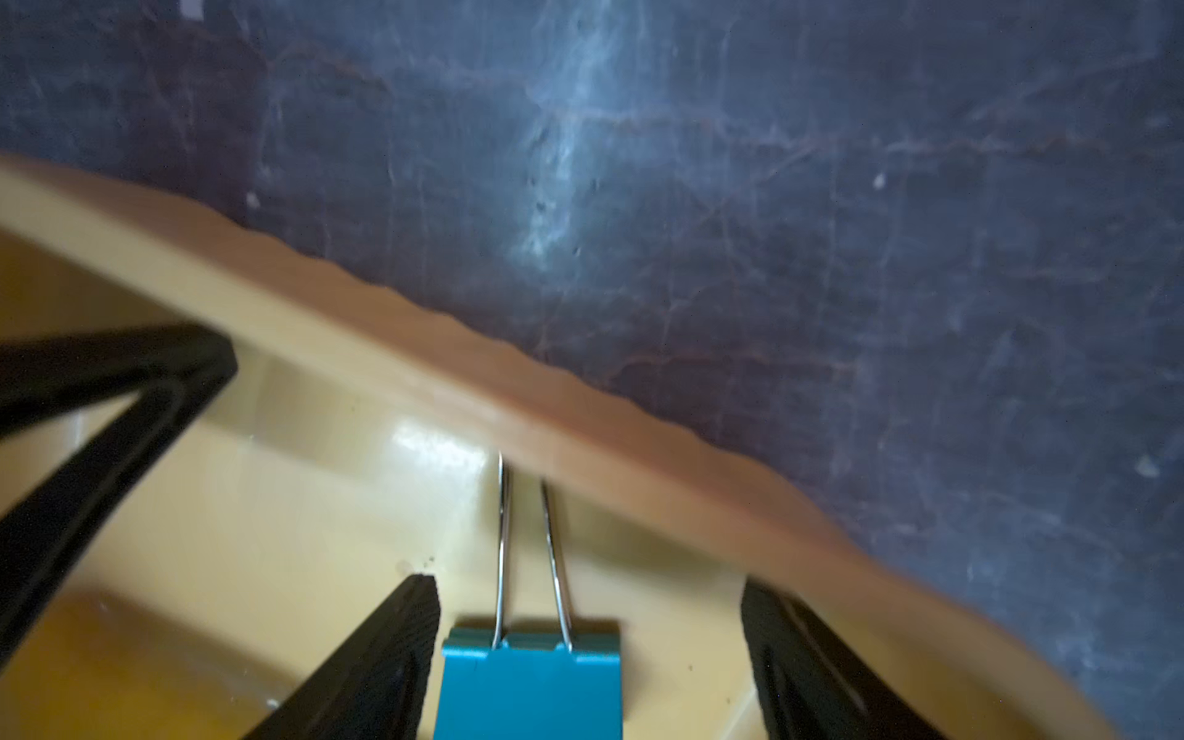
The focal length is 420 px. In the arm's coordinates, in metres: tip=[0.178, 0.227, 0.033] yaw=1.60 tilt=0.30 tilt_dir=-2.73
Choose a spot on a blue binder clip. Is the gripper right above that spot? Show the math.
Blue binder clip: pixel (528, 684)
Going straight down, the gripper lands at: (595, 545)
Gap right in the image ≈ -0.017 m
Gap up in the image ≈ -0.033 m
Image right, in the arm's axes = (cos(yaw), sin(yaw)) = (cos(1.60), sin(1.60)) = (-0.029, 1.000)
Image up, in the arm's axes = (-sin(yaw), cos(yaw)) = (-1.000, -0.029)
Move = gap right × image right + gap up × image up = -0.017 × (-0.029, 1.000) + (-0.033) × (-1.000, -0.029) = (0.033, -0.016) m
New position = tip + move = (0.178, 0.227) + (0.033, -0.016) = (0.211, 0.211) m
Length of the move = √(0.033² + (-0.016)²) = 0.037 m
Lined up (within 0.02 m)? 0.037 ≥ 0.02, so no
